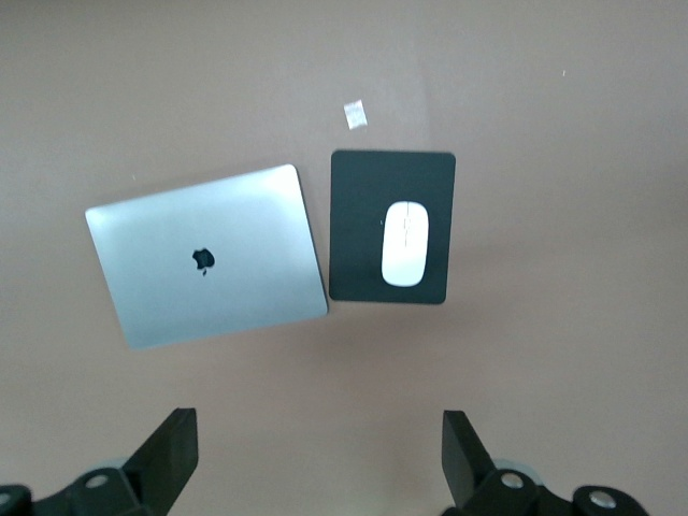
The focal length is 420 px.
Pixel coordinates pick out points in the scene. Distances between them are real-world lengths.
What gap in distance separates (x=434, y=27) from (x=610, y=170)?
0.288 meters

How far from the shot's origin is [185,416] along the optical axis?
0.143 m

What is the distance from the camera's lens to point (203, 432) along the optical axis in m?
0.637

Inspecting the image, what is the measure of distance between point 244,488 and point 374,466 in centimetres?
21.0

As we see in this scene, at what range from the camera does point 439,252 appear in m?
0.563

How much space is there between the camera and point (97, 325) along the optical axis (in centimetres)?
61.1

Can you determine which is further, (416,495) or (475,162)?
(416,495)

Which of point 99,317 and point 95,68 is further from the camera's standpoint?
point 99,317

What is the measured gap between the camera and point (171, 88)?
54.0 cm

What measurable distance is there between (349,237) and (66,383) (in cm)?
49.2

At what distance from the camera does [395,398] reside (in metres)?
0.609

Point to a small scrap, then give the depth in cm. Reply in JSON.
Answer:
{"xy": [354, 112], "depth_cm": 53.4}

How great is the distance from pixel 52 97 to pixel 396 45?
457 mm

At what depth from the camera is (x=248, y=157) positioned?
0.552 meters

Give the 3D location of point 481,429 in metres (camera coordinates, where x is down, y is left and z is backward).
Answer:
(0.246, -0.197, -0.611)

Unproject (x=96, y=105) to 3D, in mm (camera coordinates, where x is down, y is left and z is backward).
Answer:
(-209, 334, -549)

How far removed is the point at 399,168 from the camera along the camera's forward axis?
545 millimetres
